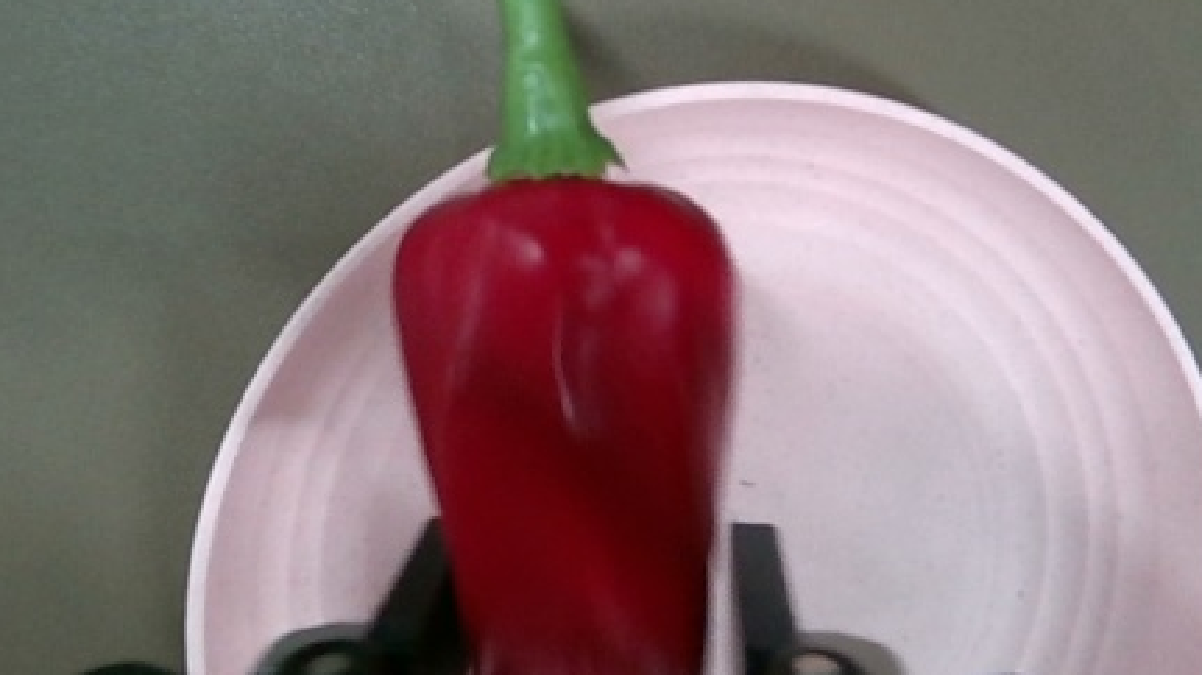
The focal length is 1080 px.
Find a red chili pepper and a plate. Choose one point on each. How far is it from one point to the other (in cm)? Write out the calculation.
Red chili pepper: pixel (561, 294), depth ≈ 12.1 cm
Plate: pixel (977, 442), depth ≈ 22.5 cm
Offset across the image ≈ 8.5 cm
Depth offset = 22.5 - 12.1 = 10.4 cm
Straight-line distance = sqrt(offset across the image^2 + depth offset^2) = sqrt(8.5^2 + 10.4^2) = 13.4 cm
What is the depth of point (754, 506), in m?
0.22
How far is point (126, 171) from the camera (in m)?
0.20
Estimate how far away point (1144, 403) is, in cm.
21.4
